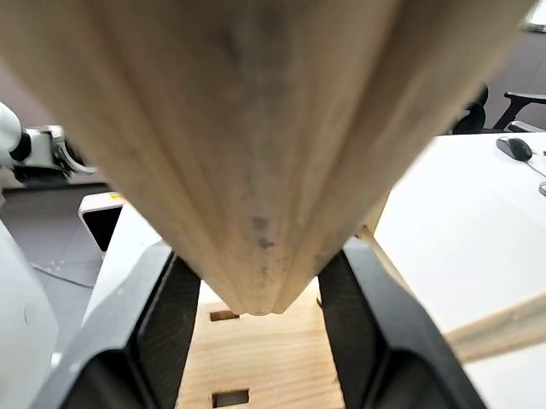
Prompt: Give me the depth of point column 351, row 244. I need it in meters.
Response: 0.076 m

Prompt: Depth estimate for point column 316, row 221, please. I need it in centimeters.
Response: 6.0 cm

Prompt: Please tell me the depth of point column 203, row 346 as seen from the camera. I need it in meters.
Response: 0.273 m

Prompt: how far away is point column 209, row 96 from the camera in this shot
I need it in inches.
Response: 1.4 in

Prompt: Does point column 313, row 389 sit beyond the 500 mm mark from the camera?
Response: no

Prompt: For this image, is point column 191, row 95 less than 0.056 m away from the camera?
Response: yes

